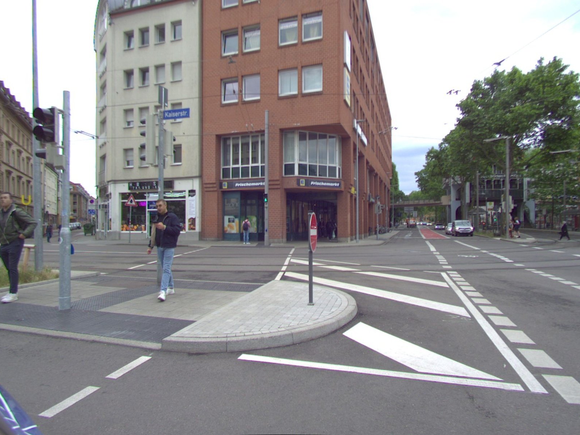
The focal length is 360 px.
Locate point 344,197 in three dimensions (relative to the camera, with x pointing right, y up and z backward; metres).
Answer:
(3.87, 1.43, -25.92)

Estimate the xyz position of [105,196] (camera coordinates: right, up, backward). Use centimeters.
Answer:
(-1501, 165, -2927)

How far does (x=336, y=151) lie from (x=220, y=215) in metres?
9.21

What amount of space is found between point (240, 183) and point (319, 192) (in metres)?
5.91

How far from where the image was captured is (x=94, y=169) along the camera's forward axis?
32161mm

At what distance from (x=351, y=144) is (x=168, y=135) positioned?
19.4 meters

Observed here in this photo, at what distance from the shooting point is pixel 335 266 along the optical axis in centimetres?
1166

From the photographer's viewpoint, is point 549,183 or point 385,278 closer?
point 385,278

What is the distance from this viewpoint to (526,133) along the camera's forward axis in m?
31.4

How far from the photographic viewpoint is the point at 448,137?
53.0m

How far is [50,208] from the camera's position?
75.1 metres

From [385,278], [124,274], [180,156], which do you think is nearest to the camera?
[385,278]

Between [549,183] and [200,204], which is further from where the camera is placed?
[549,183]

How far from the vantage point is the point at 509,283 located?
8.10 meters

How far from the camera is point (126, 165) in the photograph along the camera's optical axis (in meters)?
27.9

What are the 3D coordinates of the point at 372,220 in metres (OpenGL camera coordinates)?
(9.51, -0.29, -42.05)

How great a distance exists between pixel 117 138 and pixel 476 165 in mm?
46013

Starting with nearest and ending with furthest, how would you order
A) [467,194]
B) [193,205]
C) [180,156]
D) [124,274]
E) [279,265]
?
[124,274] → [279,265] → [193,205] → [180,156] → [467,194]

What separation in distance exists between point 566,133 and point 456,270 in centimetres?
2827

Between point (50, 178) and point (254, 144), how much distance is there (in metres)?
67.1

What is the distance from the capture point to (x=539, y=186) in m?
61.4

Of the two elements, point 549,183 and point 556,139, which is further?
point 549,183

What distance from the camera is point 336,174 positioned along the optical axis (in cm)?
2518
